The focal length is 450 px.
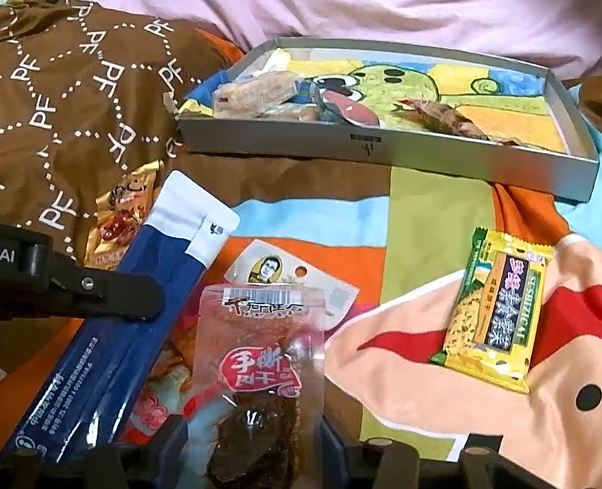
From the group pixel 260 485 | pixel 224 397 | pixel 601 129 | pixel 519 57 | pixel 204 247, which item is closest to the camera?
pixel 260 485

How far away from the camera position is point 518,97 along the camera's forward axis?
0.443 m

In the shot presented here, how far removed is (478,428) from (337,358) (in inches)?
3.44

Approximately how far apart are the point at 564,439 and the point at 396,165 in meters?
0.228

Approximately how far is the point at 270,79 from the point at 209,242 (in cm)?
25.0

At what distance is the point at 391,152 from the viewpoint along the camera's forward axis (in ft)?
1.081

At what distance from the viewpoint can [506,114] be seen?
16.20 inches

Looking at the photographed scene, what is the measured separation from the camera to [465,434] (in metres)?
0.188

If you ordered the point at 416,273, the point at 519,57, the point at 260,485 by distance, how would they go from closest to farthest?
1. the point at 260,485
2. the point at 416,273
3. the point at 519,57

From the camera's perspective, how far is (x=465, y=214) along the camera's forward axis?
30.2cm

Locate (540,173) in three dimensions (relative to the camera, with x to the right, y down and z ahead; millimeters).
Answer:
(177, -58, 295)

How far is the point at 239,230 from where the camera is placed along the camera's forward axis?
308 millimetres

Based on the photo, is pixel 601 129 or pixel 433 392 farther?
pixel 601 129

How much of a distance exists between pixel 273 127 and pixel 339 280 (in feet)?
0.464

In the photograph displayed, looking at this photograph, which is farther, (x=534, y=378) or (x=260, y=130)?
(x=260, y=130)

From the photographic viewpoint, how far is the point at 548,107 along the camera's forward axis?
42.9 centimetres

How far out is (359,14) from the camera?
496 millimetres

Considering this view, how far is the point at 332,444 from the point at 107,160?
0.322 meters

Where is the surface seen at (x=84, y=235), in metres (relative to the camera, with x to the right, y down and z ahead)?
(-0.162, -0.011, 0.310)

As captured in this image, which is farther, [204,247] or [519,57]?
[519,57]

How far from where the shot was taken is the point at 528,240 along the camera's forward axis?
0.285 meters

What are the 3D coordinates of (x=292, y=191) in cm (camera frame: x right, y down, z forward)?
(-0.6, -4.0, 33.6)

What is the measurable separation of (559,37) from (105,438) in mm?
613
